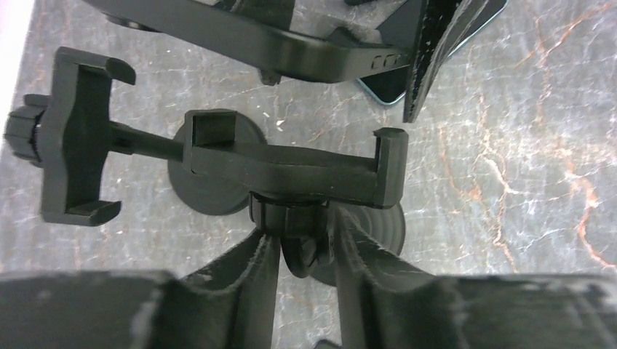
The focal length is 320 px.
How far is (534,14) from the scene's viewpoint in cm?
28.4

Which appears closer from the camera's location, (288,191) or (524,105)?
(288,191)

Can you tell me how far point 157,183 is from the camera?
1.154 feet

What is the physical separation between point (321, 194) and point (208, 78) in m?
0.30

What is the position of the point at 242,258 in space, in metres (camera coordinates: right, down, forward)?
(-0.020, 0.023, 0.087)

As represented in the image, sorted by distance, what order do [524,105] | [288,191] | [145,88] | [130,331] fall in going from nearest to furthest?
[130,331] → [288,191] → [524,105] → [145,88]

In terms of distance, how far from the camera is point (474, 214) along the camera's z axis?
0.923ft

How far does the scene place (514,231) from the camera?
27.3cm

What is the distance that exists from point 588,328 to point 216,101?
1.162ft

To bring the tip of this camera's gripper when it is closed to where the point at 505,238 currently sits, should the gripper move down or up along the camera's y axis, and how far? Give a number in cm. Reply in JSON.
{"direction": "down", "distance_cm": 3.6}

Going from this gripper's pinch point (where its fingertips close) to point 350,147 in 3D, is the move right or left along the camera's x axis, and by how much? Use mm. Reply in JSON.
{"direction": "right", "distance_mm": 38}

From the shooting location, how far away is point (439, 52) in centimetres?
11.6

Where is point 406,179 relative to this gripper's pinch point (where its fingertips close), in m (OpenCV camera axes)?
(0.089, -0.015, 0.147)

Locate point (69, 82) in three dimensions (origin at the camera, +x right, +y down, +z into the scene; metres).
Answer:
(-0.102, -0.039, 0.131)

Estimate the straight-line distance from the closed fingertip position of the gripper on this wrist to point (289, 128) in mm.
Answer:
189

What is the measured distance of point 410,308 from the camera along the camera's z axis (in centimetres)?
4.2

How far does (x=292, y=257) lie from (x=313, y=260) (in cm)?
1.0

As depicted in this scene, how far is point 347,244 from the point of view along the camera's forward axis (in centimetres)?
9.8

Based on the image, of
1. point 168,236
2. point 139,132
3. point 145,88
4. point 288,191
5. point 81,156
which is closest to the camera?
point 288,191

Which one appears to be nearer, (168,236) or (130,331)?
(130,331)

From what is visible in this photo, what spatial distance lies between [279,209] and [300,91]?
0.785ft

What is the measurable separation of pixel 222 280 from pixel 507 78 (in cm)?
31.3

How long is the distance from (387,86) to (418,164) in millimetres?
80

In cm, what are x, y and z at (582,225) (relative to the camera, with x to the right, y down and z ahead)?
(22.7, 4.2, 26.3)

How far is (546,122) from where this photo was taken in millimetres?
275

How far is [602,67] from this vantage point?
269 mm

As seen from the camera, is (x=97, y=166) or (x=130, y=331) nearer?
(x=130, y=331)
